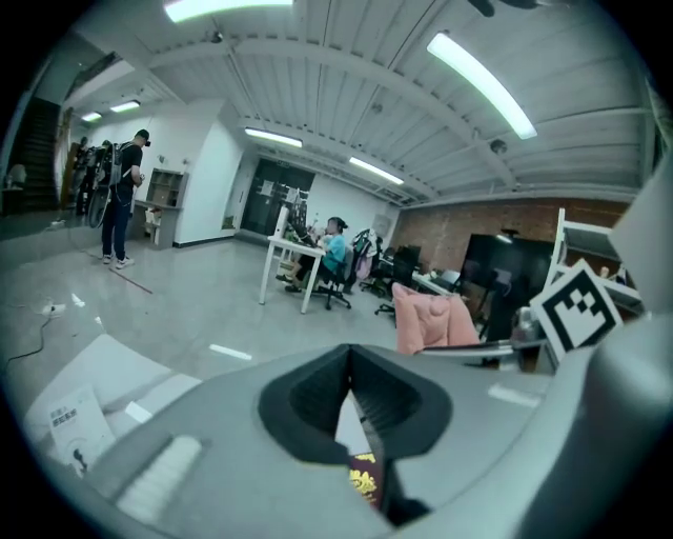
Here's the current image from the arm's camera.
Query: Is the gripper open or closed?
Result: It looks partly open
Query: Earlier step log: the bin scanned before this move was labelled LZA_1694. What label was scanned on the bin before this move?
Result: LZA_1694
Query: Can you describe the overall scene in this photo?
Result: This is a wide fisheye view of a bright indoor workspace with a white ribbed ceiling, strip lights and a brick wall. One person stands at the left wearing a cap and a backpack, while another sits at a white table near the middle. The gripper fills the foreground, with a black-and-white square marker off to the right.
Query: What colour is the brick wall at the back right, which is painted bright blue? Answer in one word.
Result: Brown
Query: Would you say the seat at x=431, y=321 is behind the spot at pixel x=477, y=303, depth-wise, from the camera's view? Reply YES or NO.
Result: NO
